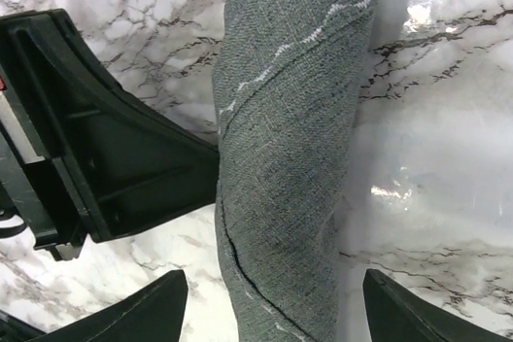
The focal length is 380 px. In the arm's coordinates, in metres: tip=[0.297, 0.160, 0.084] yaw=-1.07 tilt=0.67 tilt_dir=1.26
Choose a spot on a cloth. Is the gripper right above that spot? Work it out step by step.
Cloth: pixel (288, 73)
Going straight down, the gripper lands at: (302, 253)
Gap right in the picture ~ -0.004 m
Gap up in the picture ~ 0.074 m
Picture right, in the arm's axes = (cos(yaw), sin(yaw)) = (cos(-1.07), sin(-1.07)) = (0.480, -0.877)
Picture up, in the arm's axes = (-sin(yaw), cos(yaw)) = (0.877, 0.480)
Move = gap right * picture right + gap up * picture up = -0.004 * (0.480, -0.877) + 0.074 * (0.877, 0.480) = (0.063, 0.039) m
Goal = tip + move = (0.297, 0.160) + (0.063, 0.039) = (0.360, 0.199) m
Distance to move = sqrt(0.063**2 + 0.039**2) = 0.074 m
Lined up (within 0.02 m)? 0.074 >= 0.02, so no
